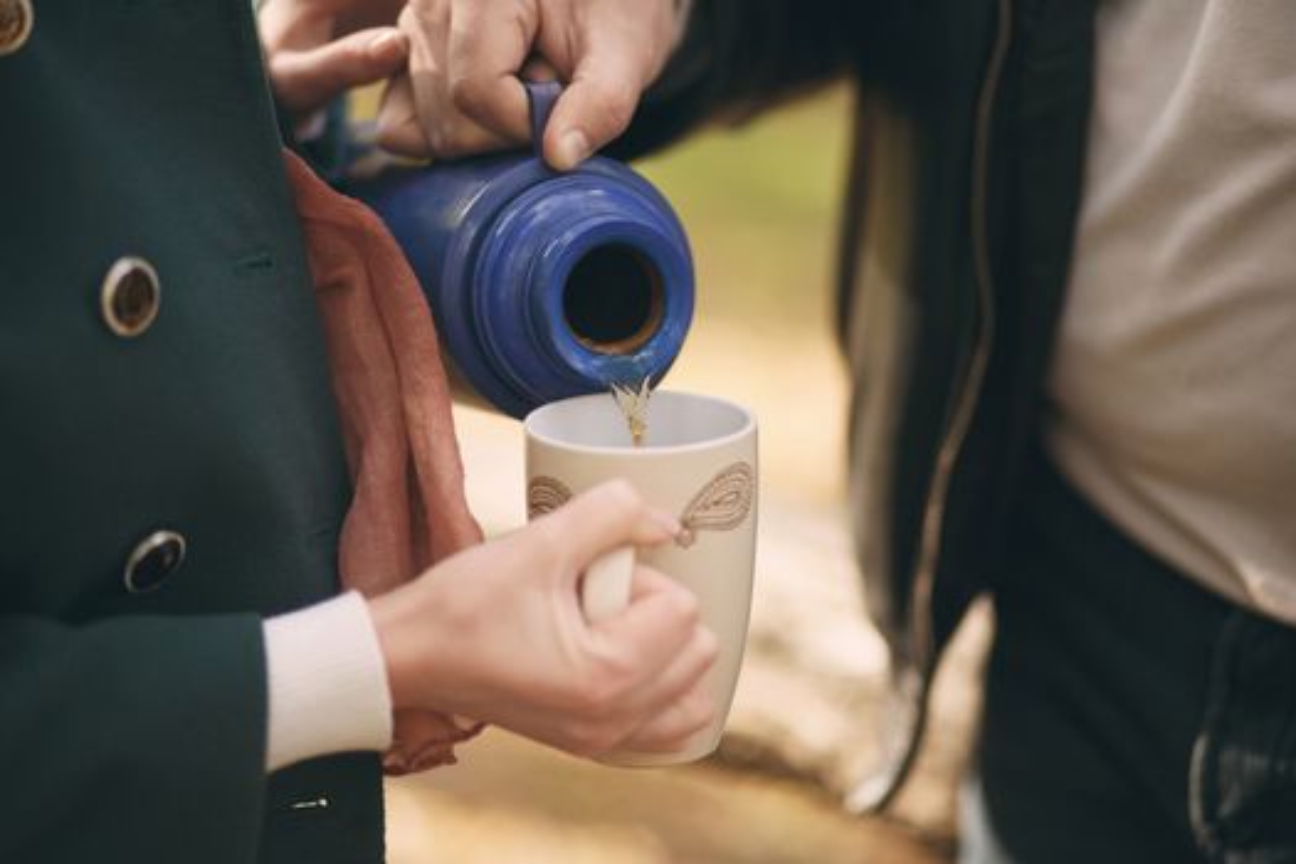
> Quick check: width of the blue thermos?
I'd estimate 0.089 m.
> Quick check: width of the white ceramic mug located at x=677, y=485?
I'd estimate 0.074 m.
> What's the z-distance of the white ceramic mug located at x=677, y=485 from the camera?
0.725 m.
